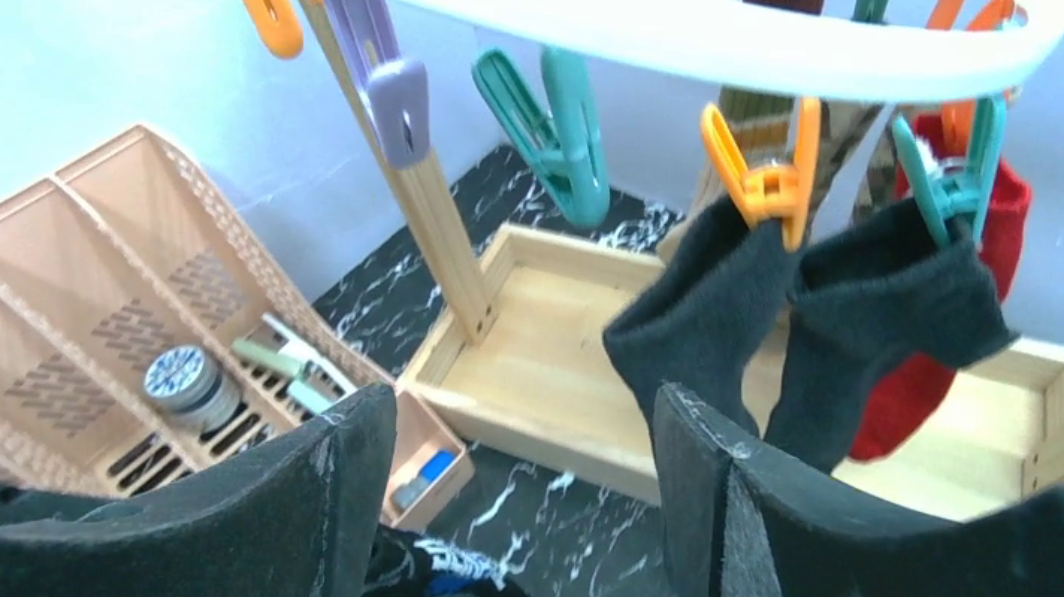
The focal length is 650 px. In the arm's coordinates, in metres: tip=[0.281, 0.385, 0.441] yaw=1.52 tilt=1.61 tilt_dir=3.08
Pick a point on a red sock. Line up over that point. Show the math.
Red sock: at (1004, 215)
Going straight down, the gripper lands: below the picture
Gap right in the picture ≈ 0.172 m
Gap up in the picture ≈ 0.099 m
Picture right, in the arm's axes = (cos(yaw), sin(yaw)) = (cos(1.52), sin(1.52)) = (0.051, 0.999)
Picture up, in the arm's axes = (-sin(yaw), cos(yaw)) = (-0.999, 0.051)
Move = gap right * picture right + gap up * picture up = 0.172 * (0.051, 0.999) + 0.099 * (-0.999, 0.051) = (-0.090, 0.177) m
Goal = tip + move = (0.281, 0.385) + (-0.090, 0.177) = (0.191, 0.562) m
Length of the move = sqrt((-0.090)^2 + 0.177^2) = 0.199 m
Already lined up (within 0.02 m)? 0.199 >= 0.02, so no
